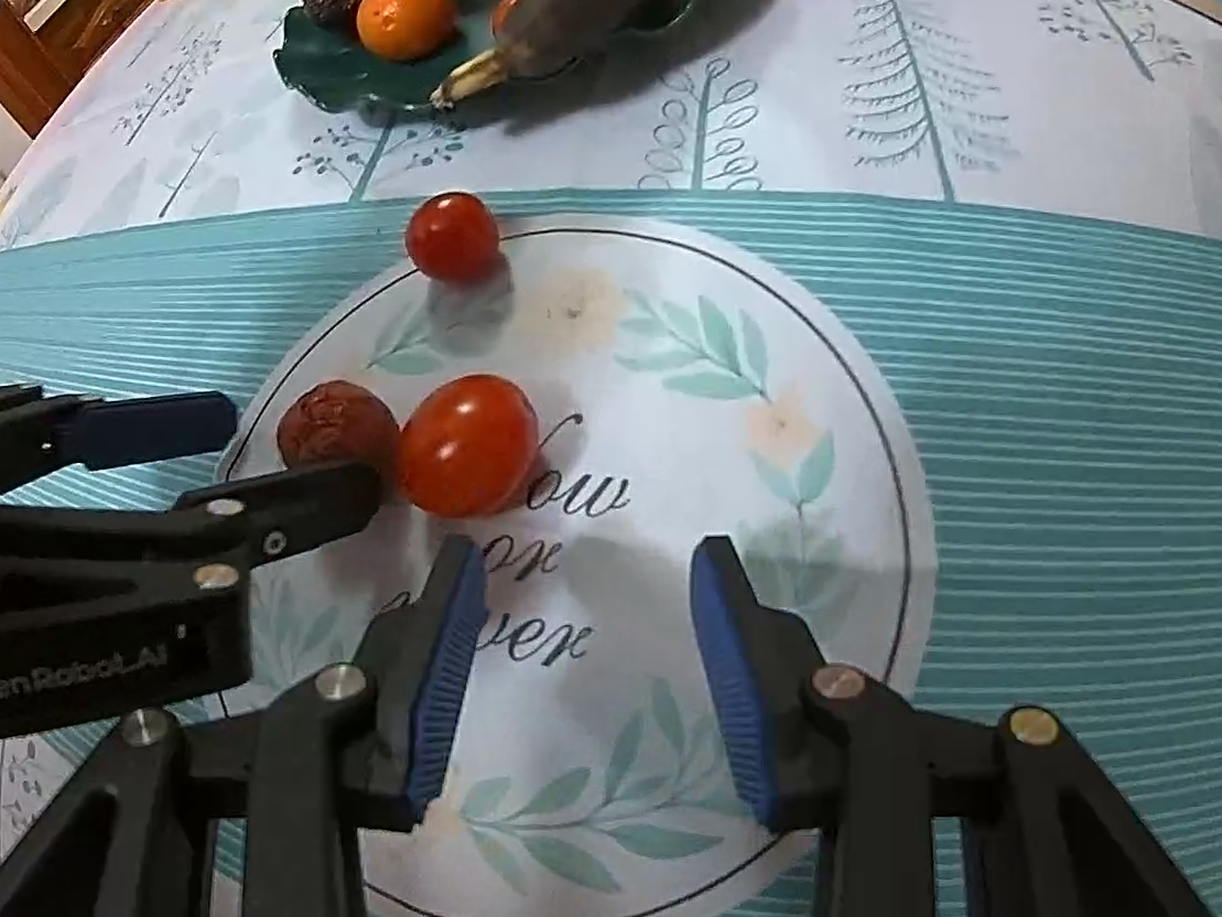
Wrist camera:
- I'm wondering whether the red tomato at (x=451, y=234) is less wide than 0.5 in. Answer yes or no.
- No
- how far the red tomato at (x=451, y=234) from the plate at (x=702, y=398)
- 85 mm
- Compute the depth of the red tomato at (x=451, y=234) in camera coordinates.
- 189 mm
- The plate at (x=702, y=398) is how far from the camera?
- 169 mm
